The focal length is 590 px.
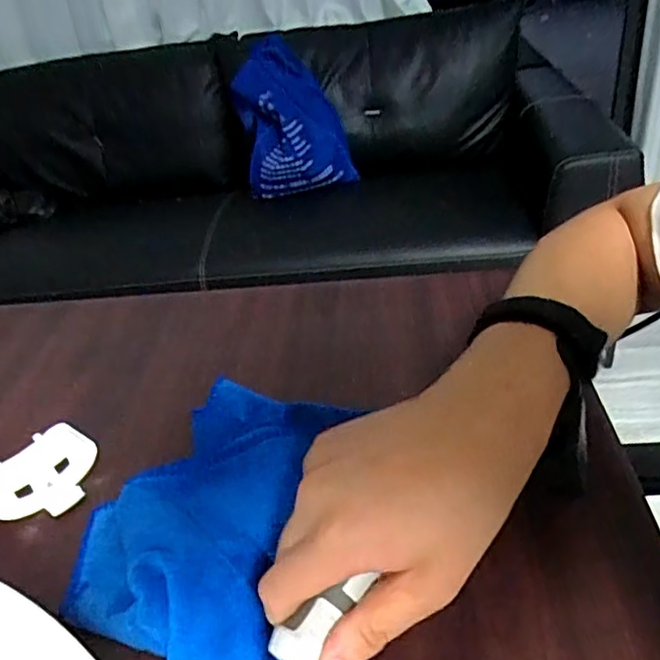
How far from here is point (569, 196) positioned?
124.9 cm

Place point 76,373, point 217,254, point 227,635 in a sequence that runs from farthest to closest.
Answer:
point 217,254
point 76,373
point 227,635

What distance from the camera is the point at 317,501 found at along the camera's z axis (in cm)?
23.0

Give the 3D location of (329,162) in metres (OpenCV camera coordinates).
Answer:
(-0.001, -0.454, 1.611)

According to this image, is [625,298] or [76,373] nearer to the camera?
[625,298]

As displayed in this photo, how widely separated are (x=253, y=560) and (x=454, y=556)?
0.108 meters

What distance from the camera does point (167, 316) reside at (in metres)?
0.559

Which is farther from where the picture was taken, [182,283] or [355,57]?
[355,57]

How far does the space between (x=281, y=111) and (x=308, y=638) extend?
57.13 inches

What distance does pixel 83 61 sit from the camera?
5.948 ft

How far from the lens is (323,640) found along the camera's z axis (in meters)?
0.226

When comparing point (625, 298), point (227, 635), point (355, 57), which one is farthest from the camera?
point (355, 57)

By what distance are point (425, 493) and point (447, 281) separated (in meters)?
0.352

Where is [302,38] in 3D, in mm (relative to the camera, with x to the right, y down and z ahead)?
(-82, -858, 1747)

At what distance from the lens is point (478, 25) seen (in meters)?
1.782

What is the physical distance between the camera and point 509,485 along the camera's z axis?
24.0cm

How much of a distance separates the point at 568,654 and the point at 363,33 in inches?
72.89

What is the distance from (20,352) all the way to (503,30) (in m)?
1.757

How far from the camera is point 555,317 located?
0.291 meters

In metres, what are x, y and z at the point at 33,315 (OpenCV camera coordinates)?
(-0.298, -0.014, 0.596)

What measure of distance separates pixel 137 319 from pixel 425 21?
175.3 cm

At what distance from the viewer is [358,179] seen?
5.186ft

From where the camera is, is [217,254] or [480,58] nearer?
[217,254]
